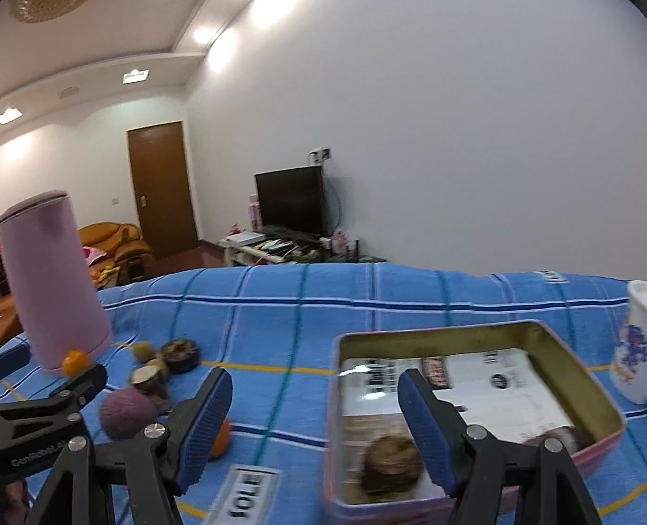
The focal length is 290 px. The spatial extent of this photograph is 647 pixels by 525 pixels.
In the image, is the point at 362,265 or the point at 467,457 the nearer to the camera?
the point at 467,457

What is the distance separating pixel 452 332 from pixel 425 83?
133.1 centimetres

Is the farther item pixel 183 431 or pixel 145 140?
pixel 145 140

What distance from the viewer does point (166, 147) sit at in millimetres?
3697

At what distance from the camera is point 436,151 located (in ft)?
3.94

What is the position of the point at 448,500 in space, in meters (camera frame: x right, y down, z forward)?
(0.058, 0.104, 0.087)

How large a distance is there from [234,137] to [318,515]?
306.3 centimetres

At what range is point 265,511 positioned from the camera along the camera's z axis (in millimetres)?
120

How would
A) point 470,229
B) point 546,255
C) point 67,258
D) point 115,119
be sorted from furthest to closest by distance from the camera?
point 115,119, point 470,229, point 546,255, point 67,258

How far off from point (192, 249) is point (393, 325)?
14.882 ft

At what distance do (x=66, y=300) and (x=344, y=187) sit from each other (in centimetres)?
162.2

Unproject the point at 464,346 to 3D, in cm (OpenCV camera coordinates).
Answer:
(13.1, 7.3, 23.5)

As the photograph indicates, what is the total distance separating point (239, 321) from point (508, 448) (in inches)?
11.55

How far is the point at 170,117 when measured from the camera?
3621 mm

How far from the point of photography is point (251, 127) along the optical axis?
7.835 feet

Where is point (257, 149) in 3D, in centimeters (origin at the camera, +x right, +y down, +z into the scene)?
(-57.1, -101.7, 239.3)

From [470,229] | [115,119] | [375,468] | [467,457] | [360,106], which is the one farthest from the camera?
[115,119]

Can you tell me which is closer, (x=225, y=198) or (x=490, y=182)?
(x=490, y=182)

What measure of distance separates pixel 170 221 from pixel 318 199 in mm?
3203

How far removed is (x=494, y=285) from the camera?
11.07 inches

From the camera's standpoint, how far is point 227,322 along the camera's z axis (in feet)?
1.02

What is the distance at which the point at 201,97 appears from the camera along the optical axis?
318.1 cm

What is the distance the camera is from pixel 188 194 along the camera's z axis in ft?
13.36
